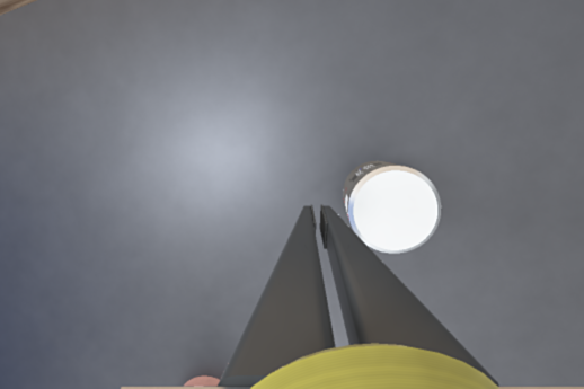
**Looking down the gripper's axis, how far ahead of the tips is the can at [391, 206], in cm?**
8.2 centimeters

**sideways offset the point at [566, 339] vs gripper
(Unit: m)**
0.303 meters to the right

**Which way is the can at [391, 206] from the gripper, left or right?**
Right

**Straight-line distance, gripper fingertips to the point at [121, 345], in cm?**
42.6 centimeters

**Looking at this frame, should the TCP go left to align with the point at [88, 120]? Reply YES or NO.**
YES

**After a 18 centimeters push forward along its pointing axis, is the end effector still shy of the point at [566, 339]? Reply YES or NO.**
NO

